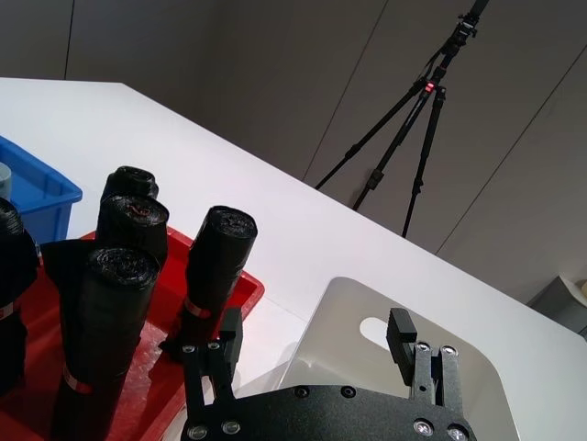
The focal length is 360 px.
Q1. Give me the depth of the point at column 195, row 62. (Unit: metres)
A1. The depth is 2.079m.

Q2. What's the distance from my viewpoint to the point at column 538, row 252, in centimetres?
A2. 191.1cm or so.

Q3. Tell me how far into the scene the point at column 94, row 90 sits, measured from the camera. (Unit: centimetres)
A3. Maybe 87.0cm.

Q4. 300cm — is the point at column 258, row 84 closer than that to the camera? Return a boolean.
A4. True

